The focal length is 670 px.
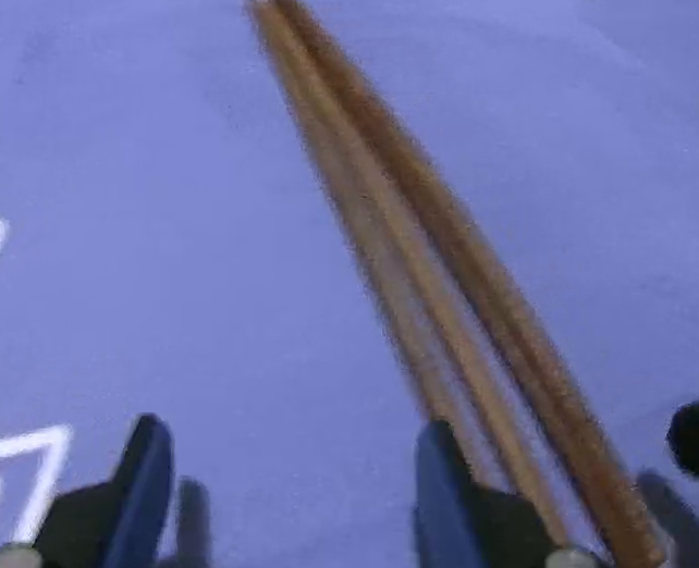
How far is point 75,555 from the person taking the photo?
79mm

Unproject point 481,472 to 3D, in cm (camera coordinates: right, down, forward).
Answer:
(3.2, 4.5, 15.4)

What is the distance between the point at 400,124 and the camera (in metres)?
0.215

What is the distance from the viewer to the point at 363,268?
181 millimetres

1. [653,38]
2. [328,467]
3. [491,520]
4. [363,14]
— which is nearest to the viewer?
[491,520]

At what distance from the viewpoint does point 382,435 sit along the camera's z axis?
15.6 cm

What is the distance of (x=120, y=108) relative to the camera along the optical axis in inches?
7.84

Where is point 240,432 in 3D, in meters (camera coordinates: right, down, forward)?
(-0.025, 0.034, 0.150)

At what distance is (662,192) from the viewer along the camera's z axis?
22.5 cm

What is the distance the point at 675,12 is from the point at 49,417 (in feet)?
1.171

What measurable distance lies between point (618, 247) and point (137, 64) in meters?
0.170

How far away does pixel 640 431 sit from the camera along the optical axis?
0.555ft

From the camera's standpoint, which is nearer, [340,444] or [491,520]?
[491,520]

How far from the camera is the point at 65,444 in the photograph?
0.139 metres

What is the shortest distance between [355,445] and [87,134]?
0.398ft

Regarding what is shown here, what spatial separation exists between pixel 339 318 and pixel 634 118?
15.8 cm

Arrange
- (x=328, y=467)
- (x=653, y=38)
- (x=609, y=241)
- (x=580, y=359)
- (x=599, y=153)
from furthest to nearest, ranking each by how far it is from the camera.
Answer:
(x=653, y=38), (x=599, y=153), (x=609, y=241), (x=580, y=359), (x=328, y=467)

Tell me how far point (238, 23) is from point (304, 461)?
0.538 ft

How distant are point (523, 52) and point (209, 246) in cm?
15.9

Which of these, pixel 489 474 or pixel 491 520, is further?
pixel 489 474

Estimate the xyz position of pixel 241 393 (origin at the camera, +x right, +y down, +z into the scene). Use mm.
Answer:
(-25, 26, 155)

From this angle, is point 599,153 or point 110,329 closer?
point 110,329

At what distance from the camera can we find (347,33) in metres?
0.241
